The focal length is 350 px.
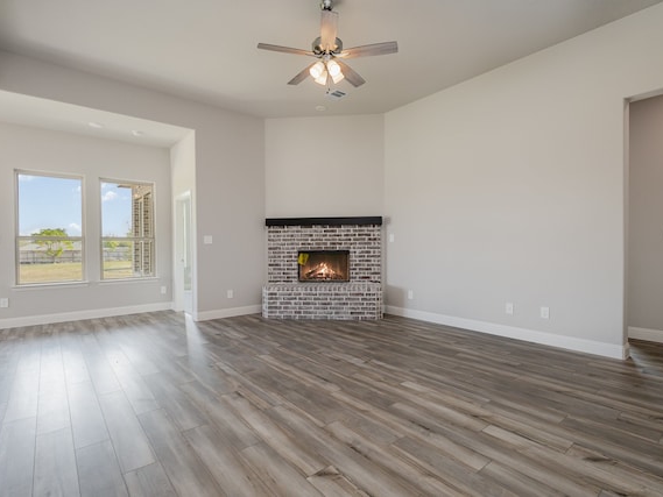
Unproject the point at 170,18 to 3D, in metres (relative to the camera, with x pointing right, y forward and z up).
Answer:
(-1.47, 3.14, 2.11)

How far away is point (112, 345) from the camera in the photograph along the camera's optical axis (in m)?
3.90

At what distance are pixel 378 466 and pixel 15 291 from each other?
556 centimetres

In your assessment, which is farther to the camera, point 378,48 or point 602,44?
point 602,44

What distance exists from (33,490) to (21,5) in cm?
370

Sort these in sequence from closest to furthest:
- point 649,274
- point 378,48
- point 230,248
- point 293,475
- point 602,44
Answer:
point 293,475
point 378,48
point 602,44
point 649,274
point 230,248

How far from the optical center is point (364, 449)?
1933mm

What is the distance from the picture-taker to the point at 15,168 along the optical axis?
15.7ft

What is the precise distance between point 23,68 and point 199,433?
4.36 meters

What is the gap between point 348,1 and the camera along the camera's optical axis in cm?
297

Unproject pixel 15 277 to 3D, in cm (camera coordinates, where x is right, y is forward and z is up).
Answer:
(-446, 479, -41)

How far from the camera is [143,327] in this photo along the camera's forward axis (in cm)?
472

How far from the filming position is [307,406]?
2438mm

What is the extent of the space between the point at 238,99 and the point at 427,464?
4.89 metres

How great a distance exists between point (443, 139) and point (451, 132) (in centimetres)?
14

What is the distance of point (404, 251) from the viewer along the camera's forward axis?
534 centimetres

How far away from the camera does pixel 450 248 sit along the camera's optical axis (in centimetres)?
476

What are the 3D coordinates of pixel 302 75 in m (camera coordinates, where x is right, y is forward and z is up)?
(-0.29, 3.38, 1.70)

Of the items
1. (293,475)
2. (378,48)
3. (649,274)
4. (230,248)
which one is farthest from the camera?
(230,248)

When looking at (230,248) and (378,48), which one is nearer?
(378,48)

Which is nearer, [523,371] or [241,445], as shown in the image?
[241,445]

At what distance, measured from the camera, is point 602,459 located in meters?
1.86

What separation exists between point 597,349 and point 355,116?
4427mm
